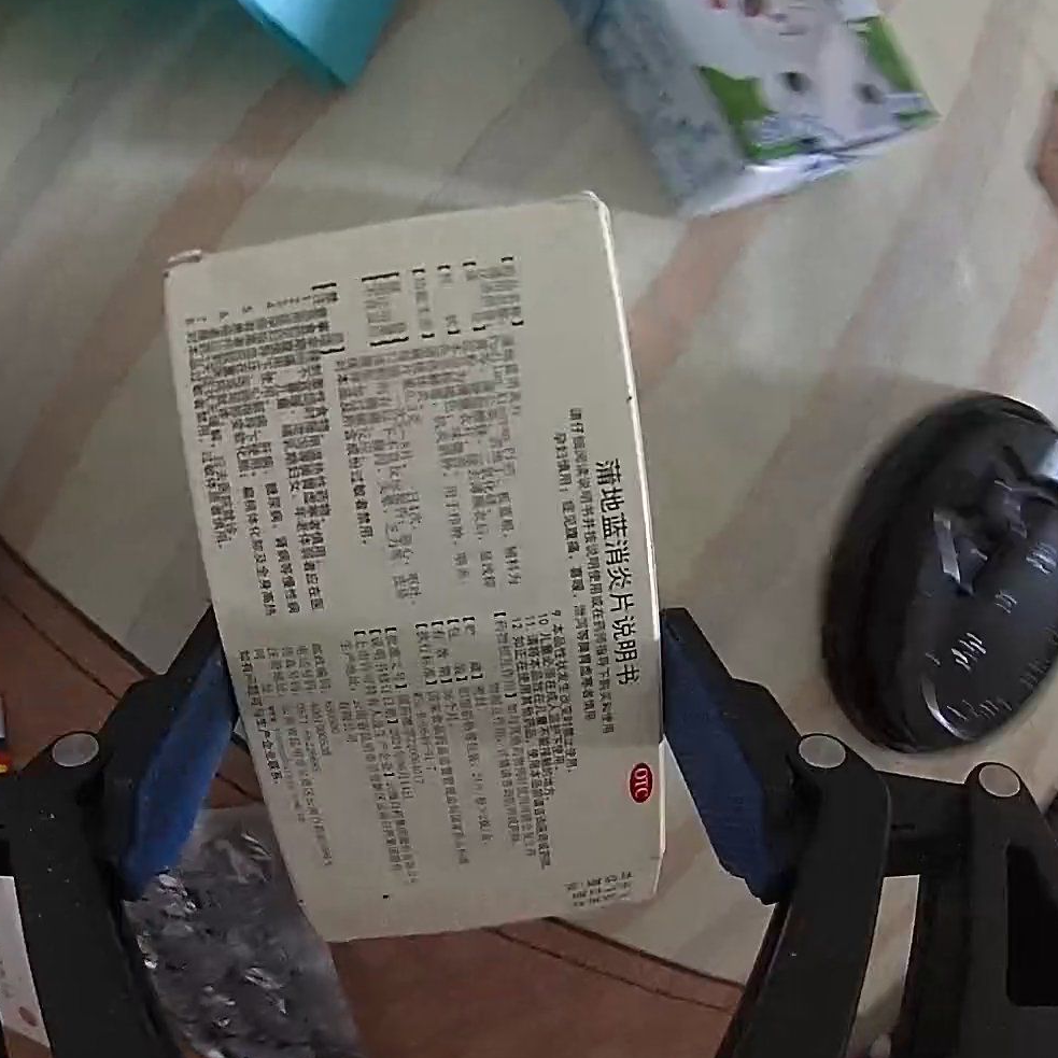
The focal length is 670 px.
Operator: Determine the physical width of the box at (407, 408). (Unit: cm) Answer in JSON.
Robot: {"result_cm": 6.2}
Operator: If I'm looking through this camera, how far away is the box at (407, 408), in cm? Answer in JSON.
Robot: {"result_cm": 8.7}
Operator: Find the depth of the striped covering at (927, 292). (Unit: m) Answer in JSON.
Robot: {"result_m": 0.168}
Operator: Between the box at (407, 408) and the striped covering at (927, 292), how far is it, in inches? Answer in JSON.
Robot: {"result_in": 7.2}
